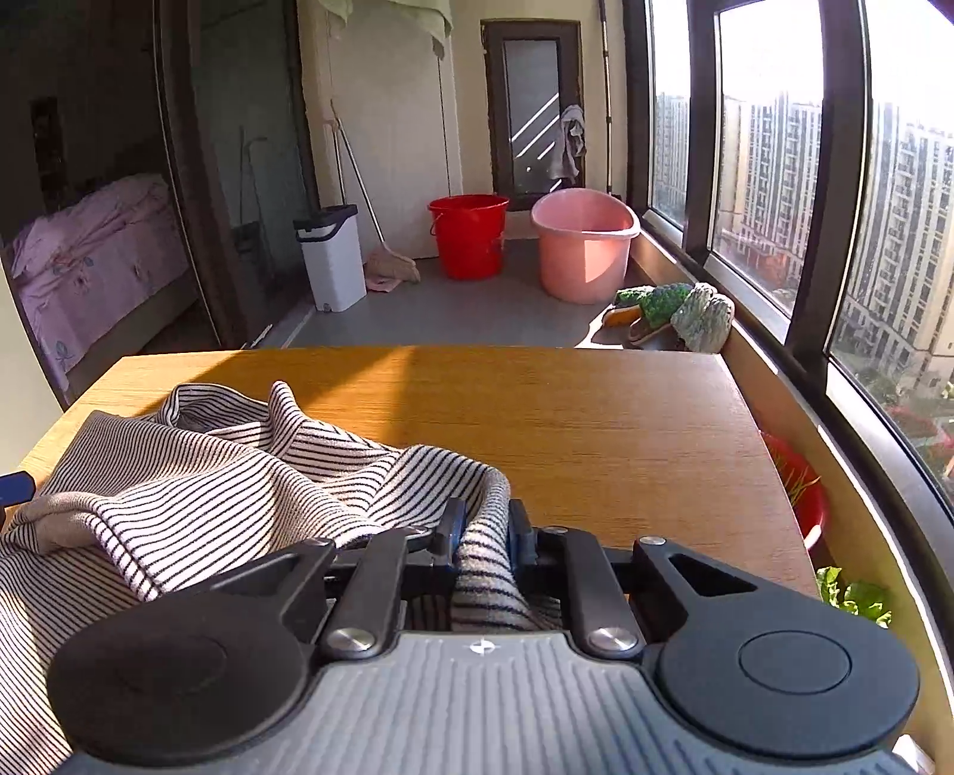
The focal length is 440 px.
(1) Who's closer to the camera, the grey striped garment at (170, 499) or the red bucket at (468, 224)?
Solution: The grey striped garment
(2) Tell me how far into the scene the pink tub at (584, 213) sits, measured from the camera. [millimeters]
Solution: 1697mm
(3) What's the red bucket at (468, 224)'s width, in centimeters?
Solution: 27.3cm
